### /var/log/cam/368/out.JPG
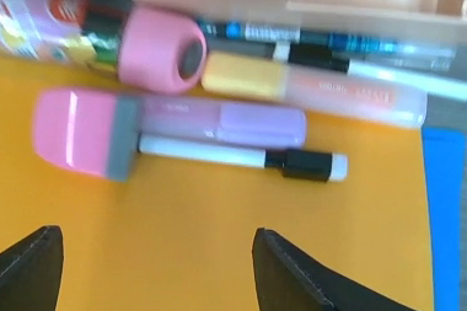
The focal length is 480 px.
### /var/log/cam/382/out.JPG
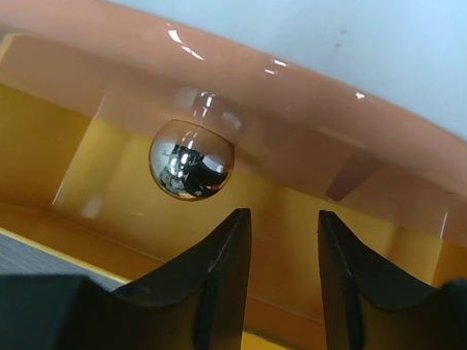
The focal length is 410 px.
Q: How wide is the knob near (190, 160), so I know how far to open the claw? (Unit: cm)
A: 2.2 cm
